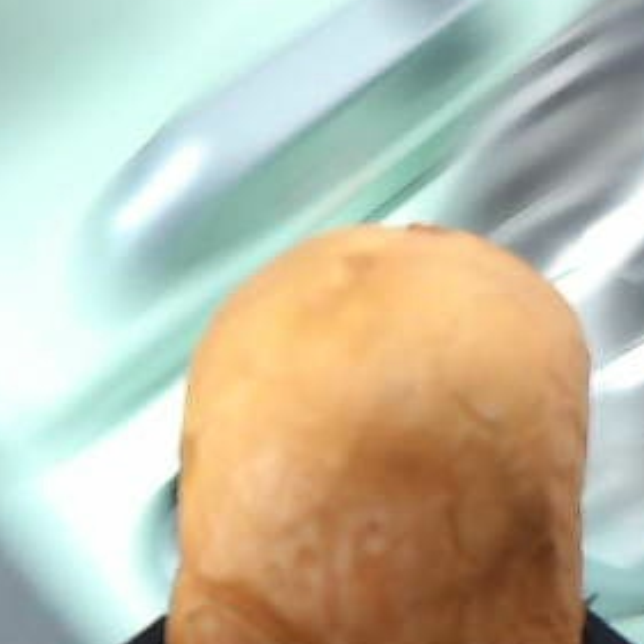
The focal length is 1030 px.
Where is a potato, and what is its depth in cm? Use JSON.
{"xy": [377, 587], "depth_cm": 10.5}
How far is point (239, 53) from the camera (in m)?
0.311
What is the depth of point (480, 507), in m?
0.108
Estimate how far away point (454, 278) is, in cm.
11.3
